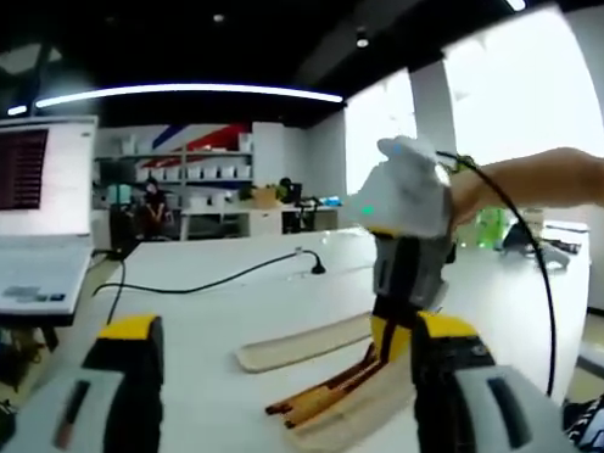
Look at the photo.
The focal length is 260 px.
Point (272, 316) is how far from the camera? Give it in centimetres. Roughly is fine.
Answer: It's 41 cm away.
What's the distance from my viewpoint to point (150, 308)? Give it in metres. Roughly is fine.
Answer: About 0.39 m.
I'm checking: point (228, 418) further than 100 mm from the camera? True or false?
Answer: true
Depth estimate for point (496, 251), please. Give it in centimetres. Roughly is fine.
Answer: About 69 cm.
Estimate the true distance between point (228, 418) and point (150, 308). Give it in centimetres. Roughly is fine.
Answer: roughly 29 cm
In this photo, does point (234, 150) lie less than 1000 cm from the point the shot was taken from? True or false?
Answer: true
